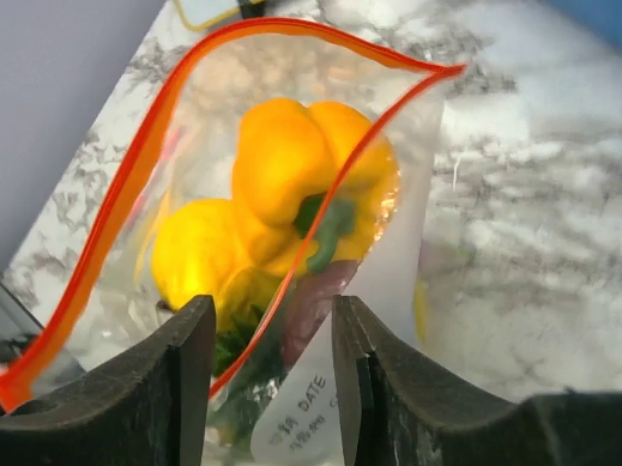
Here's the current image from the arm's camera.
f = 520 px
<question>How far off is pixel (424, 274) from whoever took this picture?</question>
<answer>37 cm</answer>
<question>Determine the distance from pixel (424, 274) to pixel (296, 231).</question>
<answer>18 cm</answer>
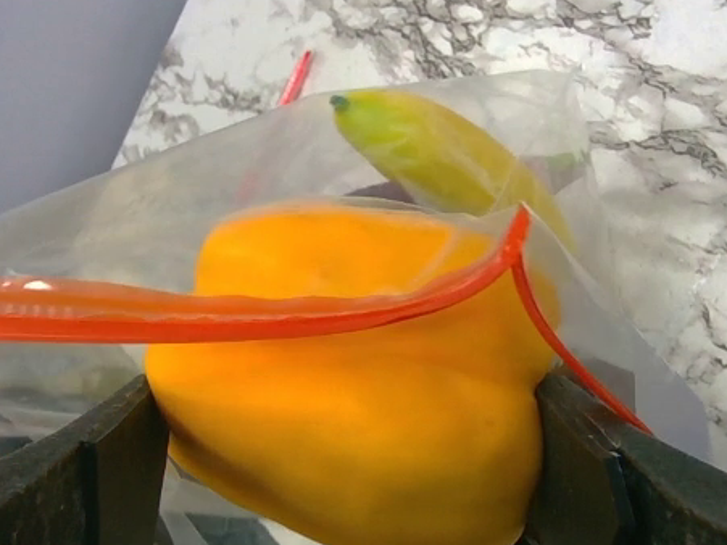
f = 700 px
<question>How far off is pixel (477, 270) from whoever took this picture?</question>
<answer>13 cm</answer>
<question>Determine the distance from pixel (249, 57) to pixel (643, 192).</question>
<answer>34 cm</answer>
